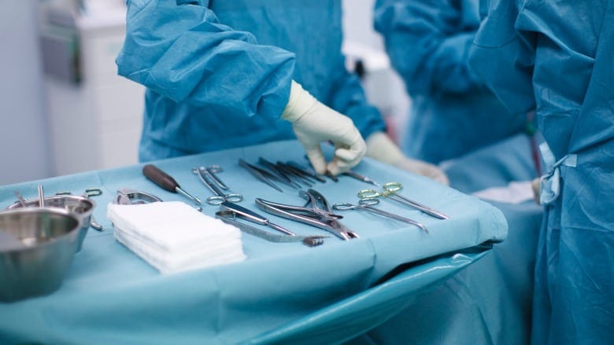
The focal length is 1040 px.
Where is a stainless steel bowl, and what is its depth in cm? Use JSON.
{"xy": [69, 205], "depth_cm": 155.5}
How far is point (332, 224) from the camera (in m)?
1.612
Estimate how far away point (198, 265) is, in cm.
145.2
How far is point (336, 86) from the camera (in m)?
2.219
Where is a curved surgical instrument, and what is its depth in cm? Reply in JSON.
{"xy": [376, 211], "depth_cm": 167.6}
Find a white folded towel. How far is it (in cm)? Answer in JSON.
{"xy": [175, 235], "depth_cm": 146.1}
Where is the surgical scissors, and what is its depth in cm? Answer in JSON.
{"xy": [398, 197], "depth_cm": 174.8}
